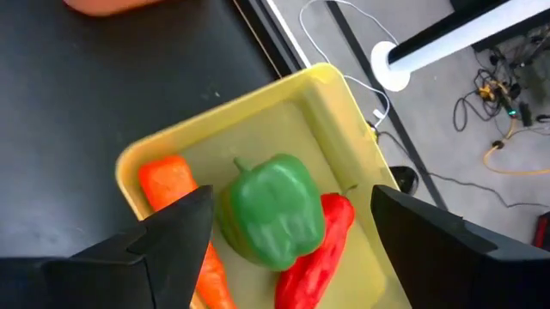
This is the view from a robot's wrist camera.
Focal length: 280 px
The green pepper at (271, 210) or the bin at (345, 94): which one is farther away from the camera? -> It's the bin.
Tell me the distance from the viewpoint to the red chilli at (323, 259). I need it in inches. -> Depth: 9.4 in.
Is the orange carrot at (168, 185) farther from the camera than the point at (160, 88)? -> Nope
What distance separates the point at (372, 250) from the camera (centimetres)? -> Its depth is about 30.1 cm.
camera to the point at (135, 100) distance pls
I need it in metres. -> I'd say 0.226 m.
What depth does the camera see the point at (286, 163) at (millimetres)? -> Roughly 202 mm.
